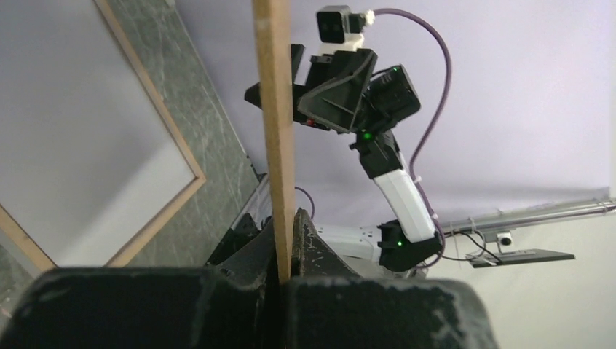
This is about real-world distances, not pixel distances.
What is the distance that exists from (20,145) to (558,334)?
5.652ft

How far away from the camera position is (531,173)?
81.0 centimetres

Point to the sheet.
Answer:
[274,109]

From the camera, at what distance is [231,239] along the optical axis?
726 mm

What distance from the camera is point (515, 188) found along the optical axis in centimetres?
83.6

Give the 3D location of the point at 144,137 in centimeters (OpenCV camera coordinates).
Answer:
(-29.8, -6.8, 56.9)

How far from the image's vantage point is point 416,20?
669 millimetres

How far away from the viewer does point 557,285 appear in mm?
1128

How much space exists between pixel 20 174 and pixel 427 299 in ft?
1.649

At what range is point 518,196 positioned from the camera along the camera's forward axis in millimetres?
844

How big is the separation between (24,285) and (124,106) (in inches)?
12.20

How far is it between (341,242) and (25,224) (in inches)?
19.56

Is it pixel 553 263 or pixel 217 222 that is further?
pixel 553 263

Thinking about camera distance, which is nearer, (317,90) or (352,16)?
(317,90)

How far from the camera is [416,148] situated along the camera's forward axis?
2.731 feet

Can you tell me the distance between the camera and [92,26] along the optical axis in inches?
20.42

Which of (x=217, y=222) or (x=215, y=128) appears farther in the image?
(x=215, y=128)

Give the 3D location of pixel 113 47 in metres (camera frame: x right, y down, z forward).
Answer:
(-0.343, -0.224, 0.549)
